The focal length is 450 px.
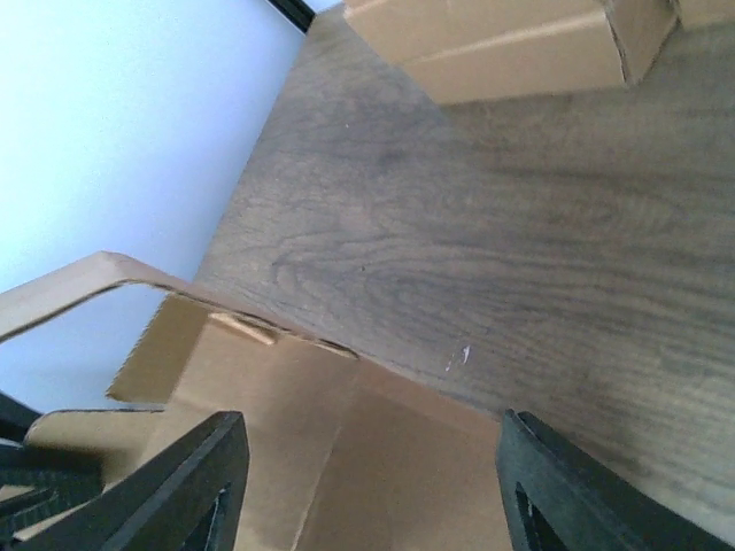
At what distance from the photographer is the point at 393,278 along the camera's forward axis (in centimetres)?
38.9

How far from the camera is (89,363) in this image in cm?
66.6

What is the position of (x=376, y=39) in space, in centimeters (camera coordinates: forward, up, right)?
(36.5, 19.3, 0.9)

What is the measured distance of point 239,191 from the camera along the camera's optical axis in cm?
68.7

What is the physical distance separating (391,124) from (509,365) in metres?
0.29

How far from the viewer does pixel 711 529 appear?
0.642 ft

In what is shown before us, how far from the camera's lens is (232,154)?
2.481 feet

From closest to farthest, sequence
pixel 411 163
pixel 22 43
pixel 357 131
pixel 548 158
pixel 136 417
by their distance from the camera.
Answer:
1. pixel 136 417
2. pixel 548 158
3. pixel 411 163
4. pixel 357 131
5. pixel 22 43

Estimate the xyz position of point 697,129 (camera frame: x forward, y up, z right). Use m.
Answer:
(0.260, 0.086, 0.195)

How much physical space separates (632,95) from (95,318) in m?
0.71

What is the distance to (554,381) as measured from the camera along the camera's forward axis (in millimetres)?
264

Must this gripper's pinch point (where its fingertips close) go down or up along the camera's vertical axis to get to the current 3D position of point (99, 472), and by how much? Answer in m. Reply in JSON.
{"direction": "down", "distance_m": 0.045}

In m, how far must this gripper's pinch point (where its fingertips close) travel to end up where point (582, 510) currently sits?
0.04

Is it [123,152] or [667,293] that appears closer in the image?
[667,293]

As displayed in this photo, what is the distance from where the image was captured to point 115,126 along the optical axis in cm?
64.1

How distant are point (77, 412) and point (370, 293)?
260mm

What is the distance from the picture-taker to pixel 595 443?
0.24 m

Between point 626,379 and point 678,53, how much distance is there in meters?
0.21

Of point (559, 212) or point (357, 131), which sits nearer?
point (559, 212)

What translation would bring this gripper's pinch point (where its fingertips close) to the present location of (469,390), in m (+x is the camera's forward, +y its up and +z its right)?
(0.206, -0.043, 0.068)

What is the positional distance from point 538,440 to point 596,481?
1.6 centimetres

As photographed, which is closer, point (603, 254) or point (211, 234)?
point (603, 254)

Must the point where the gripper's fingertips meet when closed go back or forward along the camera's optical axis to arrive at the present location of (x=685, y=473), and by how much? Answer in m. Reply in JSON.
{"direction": "forward", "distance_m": 0.113}

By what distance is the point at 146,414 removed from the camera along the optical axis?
18.1cm

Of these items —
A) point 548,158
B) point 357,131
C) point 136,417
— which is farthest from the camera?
point 357,131

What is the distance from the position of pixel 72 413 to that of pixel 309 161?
444 mm

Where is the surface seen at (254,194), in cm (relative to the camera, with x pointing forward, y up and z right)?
(64.5, 11.7, -16.0)
